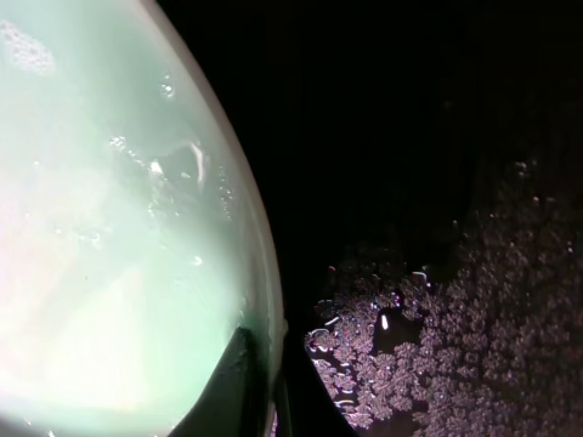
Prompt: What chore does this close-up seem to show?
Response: washing dishes

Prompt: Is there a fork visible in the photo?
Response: no

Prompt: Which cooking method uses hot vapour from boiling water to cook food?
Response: steaming

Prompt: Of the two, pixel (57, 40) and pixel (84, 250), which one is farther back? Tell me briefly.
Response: Of pixel (57, 40) and pixel (84, 250), the more distant from the viewpoint is pixel (84, 250).

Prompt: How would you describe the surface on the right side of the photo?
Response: dark, wet and bubbly

